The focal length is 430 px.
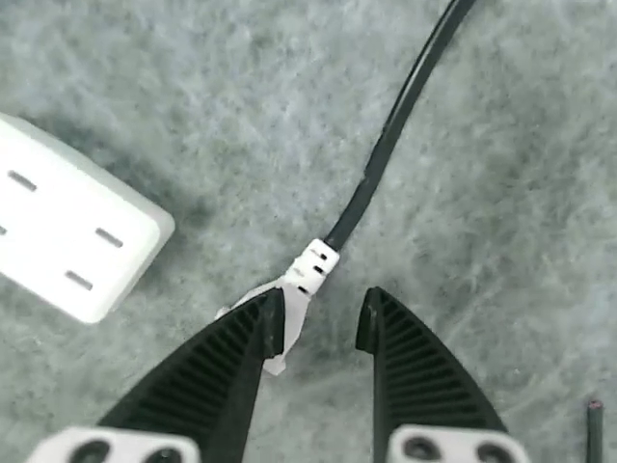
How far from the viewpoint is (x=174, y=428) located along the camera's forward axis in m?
0.080

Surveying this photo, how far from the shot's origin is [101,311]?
0.103m

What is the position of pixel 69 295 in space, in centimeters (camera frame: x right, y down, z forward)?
(-5.7, 1.5, 10.1)

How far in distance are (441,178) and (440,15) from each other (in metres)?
0.046

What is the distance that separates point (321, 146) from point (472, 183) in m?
0.049

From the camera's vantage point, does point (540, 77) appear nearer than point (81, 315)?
No

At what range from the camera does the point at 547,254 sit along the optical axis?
14.4cm

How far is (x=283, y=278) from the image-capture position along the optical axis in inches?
5.08

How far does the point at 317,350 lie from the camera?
0.138 meters

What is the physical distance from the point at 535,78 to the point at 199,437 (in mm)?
131

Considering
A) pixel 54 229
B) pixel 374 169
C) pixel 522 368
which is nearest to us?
pixel 54 229

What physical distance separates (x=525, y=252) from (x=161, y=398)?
0.117m

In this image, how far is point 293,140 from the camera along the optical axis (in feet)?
0.405

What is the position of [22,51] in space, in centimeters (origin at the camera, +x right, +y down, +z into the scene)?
(-7.4, -4.5, 10.9)

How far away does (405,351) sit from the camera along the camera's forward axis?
10.1cm

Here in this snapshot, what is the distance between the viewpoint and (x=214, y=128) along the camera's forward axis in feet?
0.392

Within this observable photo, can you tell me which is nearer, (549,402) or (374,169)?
(374,169)

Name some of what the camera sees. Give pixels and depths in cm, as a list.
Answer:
- white two-prong plug (294,287): 12.9 cm
- white socket block (67,242): 9.8 cm
